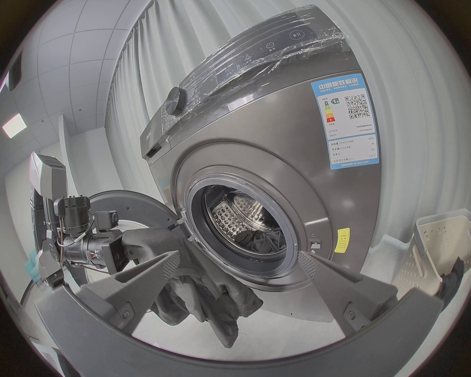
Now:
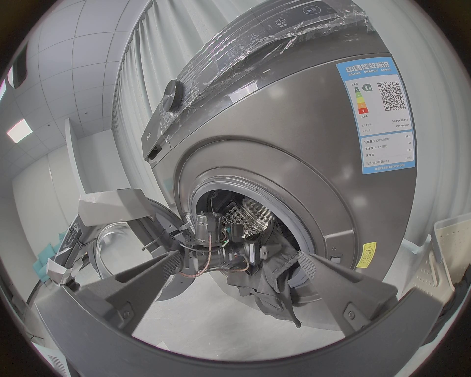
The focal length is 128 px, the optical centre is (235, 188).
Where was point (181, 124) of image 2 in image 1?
[182, 127]
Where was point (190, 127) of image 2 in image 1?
[190, 129]
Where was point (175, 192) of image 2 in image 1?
[172, 188]
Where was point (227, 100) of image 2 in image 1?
[224, 109]
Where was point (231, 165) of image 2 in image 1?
[225, 163]
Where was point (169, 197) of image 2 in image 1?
[164, 194]
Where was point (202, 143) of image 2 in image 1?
[201, 144]
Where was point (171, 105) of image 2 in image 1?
[174, 109]
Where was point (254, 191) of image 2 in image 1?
[244, 185]
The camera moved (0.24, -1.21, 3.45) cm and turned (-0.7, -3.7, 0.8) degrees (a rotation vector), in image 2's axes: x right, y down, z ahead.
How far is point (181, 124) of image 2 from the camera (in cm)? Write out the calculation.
Same point in image 1: (182, 127)
Lens distortion: too large to triangulate
Depth by eye: about 20.8 cm
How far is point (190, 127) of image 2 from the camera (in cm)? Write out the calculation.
Same point in image 1: (190, 129)
Lens distortion: too large to triangulate
Depth by eye: about 19.9 cm
